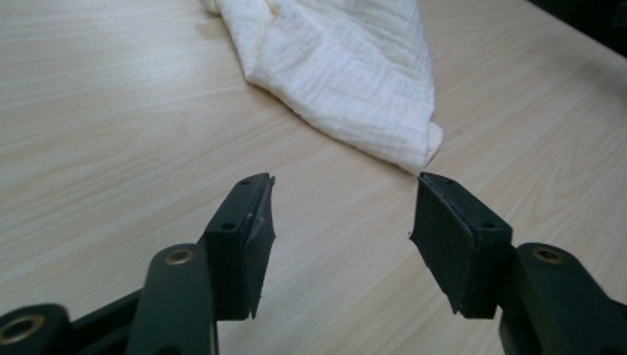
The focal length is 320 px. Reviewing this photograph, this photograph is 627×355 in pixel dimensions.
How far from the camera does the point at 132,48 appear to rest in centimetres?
22.1

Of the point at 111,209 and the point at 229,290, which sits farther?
the point at 111,209

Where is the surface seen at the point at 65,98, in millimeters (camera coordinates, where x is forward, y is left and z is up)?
(182, 141, 45)

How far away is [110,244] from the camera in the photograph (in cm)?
14.1

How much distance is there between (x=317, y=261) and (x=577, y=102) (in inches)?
13.45

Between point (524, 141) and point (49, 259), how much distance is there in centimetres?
31.9

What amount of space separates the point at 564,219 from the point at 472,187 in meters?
0.068

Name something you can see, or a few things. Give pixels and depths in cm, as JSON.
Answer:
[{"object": "cloth", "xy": [348, 82], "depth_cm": 25.1}]

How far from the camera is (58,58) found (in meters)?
0.199

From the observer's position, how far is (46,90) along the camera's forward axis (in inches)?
7.16

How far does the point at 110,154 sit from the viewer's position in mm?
167

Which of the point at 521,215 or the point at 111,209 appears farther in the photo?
the point at 521,215

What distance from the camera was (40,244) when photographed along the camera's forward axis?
13.5 cm

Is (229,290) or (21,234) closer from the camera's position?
(229,290)

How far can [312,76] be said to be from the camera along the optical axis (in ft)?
0.810

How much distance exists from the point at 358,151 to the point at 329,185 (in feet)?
0.124

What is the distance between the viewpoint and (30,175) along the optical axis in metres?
0.151

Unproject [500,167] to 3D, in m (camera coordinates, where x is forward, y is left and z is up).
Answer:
(0.235, -0.139, 0.007)
